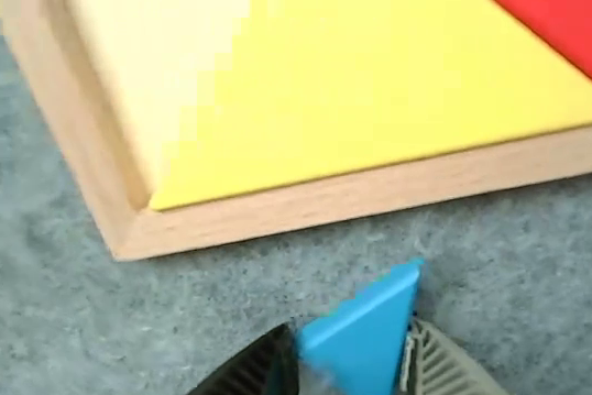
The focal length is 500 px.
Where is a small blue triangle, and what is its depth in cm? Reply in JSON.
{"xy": [353, 346], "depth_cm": 11.9}
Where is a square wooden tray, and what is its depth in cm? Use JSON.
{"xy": [37, 28], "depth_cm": 8.9}
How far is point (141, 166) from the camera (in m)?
0.10
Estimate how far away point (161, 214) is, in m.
0.11
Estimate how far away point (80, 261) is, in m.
0.12
